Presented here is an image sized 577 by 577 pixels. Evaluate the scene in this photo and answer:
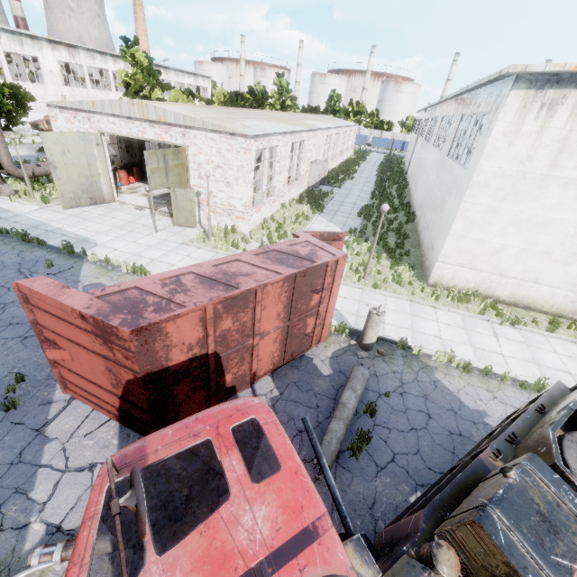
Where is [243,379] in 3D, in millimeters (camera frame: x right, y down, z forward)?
(-1126, 2287, 7281)

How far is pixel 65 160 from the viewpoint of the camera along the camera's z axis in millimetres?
15453

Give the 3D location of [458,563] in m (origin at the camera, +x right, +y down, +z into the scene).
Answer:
(1.80, 2.91, 3.06)

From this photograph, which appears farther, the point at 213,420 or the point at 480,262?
the point at 480,262

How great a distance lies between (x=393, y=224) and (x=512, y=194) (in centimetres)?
1007

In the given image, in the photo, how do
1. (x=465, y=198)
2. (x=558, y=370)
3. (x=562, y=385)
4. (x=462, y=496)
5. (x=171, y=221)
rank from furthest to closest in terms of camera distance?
1. (x=171, y=221)
2. (x=465, y=198)
3. (x=558, y=370)
4. (x=562, y=385)
5. (x=462, y=496)

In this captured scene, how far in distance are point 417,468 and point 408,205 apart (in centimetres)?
2348

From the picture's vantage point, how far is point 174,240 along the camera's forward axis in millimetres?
14625

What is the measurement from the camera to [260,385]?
25.2 ft

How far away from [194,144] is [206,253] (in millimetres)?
5917

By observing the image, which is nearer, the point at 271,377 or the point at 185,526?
the point at 185,526

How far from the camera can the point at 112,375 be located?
5426 mm

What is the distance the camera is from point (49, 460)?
18.5 feet

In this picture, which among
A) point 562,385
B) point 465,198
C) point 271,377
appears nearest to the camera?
point 562,385

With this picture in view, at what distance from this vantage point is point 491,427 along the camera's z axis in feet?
24.1

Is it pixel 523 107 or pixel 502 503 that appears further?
pixel 523 107

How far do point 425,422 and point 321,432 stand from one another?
2.75 metres

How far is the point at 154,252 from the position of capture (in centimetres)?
1327

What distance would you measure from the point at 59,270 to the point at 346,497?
12257mm

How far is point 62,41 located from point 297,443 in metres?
50.9

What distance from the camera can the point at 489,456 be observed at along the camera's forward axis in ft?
14.2

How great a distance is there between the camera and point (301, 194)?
934 inches

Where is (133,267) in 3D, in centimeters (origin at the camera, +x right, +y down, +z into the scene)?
(-644, -88, 1201)
